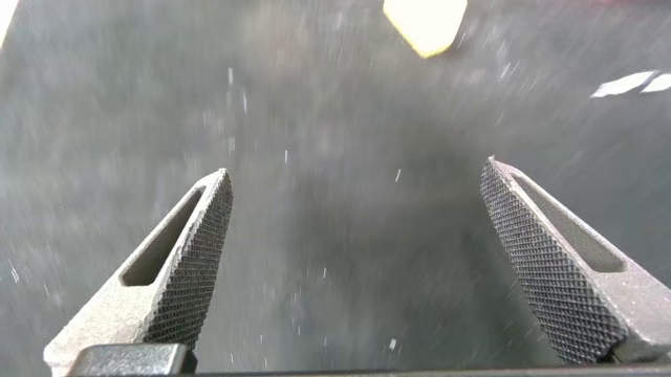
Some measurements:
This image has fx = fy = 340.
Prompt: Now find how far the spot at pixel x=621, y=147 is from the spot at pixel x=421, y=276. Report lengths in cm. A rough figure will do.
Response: Looks like 15 centimetres.

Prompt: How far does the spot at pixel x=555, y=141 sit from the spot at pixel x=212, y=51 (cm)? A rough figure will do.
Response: 24 centimetres or so.

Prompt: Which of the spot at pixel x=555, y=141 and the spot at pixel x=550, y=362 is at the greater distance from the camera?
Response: the spot at pixel x=555, y=141

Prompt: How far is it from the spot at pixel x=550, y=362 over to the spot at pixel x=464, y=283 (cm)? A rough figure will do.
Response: I'd say 5 centimetres.

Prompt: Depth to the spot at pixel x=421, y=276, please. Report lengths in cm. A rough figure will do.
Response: I'd estimate 19 centimetres.

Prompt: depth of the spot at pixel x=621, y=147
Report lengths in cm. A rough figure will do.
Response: 21 centimetres or so.

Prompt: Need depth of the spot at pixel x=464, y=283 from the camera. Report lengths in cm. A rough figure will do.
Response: Depth: 18 centimetres.

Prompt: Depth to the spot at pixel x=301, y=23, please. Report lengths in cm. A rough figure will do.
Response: Roughly 26 centimetres.

